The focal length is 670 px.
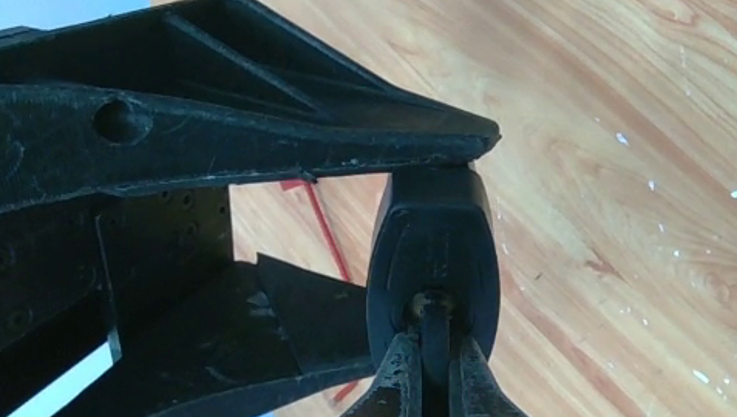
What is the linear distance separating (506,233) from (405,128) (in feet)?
0.847

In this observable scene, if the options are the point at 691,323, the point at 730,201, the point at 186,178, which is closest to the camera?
the point at 186,178

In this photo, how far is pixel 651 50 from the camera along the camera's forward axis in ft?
0.944

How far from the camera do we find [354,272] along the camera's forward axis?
0.541 m

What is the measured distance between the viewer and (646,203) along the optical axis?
0.311 metres

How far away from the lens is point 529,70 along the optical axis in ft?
1.129

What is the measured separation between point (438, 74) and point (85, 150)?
0.970 ft

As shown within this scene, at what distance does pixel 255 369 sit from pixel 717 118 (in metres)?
0.218

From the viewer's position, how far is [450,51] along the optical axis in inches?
15.18

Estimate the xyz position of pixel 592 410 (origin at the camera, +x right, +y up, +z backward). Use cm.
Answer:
(13.4, -12.0, -37.9)

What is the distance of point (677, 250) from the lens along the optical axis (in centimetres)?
30.4

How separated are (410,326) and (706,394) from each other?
0.796 feet

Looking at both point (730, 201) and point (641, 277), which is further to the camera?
point (641, 277)

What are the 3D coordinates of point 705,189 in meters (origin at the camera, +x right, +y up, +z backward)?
(0.150, 0.009, -0.285)

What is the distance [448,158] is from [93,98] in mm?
70

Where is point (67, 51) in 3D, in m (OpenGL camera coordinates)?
(-0.057, 0.030, -0.139)

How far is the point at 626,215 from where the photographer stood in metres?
0.322

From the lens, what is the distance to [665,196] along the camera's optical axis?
0.302 meters

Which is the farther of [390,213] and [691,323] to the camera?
[691,323]

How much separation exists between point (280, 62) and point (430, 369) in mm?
90

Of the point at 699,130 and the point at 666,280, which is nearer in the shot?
the point at 699,130

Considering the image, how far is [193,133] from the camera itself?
0.436 ft

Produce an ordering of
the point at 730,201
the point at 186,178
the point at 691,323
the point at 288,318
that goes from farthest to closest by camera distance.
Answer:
the point at 691,323
the point at 730,201
the point at 288,318
the point at 186,178
